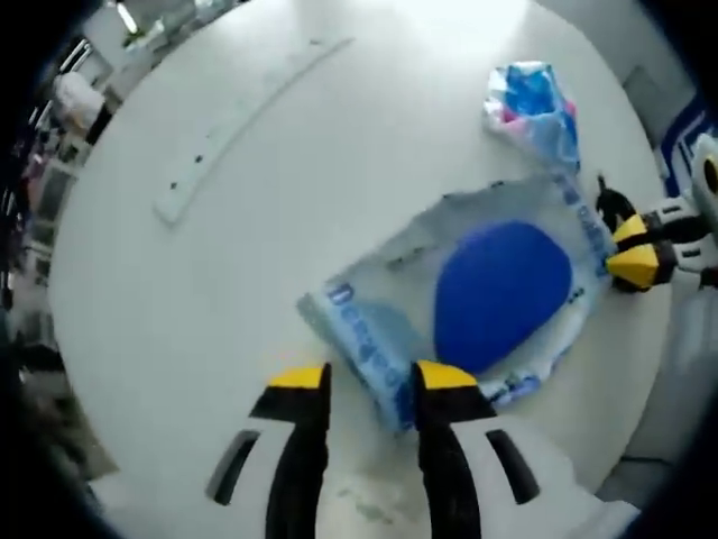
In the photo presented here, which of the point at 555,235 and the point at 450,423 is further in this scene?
the point at 555,235

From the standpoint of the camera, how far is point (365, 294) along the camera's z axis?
12.4 centimetres

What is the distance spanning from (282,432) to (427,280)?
100mm

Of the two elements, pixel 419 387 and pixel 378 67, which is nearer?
pixel 419 387

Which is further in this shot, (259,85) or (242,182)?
(259,85)

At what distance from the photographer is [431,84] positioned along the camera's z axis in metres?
0.173

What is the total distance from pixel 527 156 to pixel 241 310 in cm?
24.1

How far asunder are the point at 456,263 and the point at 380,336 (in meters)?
0.056

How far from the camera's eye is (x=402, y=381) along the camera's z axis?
4.33 inches

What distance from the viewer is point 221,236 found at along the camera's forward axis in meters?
0.150

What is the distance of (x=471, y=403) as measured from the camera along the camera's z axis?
74 mm

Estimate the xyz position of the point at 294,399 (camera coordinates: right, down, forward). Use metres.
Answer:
(-0.029, 0.051, 0.078)

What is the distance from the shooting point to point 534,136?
0.429 ft

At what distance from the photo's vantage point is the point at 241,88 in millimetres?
182

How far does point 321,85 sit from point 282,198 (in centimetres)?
12.5

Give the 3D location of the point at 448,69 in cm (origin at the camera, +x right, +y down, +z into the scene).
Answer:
(8.4, -20.9, 17.8)

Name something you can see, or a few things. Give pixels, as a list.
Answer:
- clear pouch (407,289)
- clear bag (381,338)

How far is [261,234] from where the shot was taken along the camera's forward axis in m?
0.149
